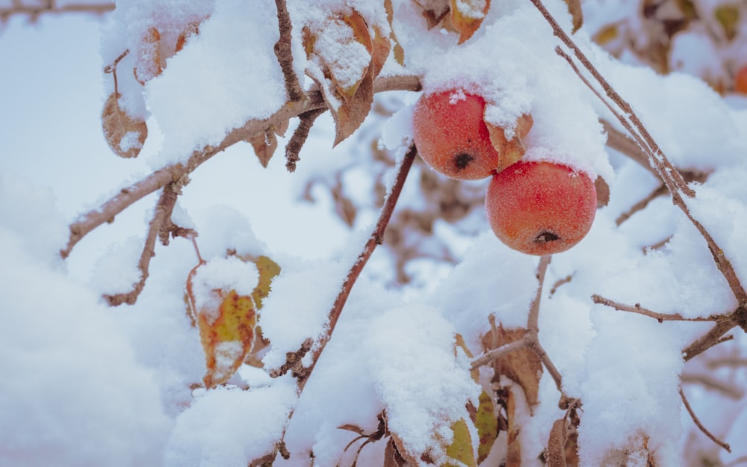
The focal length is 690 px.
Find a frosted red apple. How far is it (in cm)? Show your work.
Location: (540, 206)
Opposite edges: (485, 205), (595, 208)
Size in the image = sqrt((595 - 485)^2 + (208 - 205)^2) = 110 px
Real size: about 5.8 cm
Depth = focal length * real size / size in the image = 690 * 5.8 / 110 = 36.4 cm
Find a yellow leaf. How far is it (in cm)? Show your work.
Location: (229, 322)
Opposite edges: (208, 388), (249, 256)
Size in the image = sqrt((249 - 208)^2 + (388 - 256)^2) = 138 px
Real size: about 7.7 cm
Depth = focal length * real size / size in the image = 690 * 7.7 / 138 = 38.5 cm
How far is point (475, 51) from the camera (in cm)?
37.4
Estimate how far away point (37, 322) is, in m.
0.256
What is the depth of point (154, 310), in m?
0.433
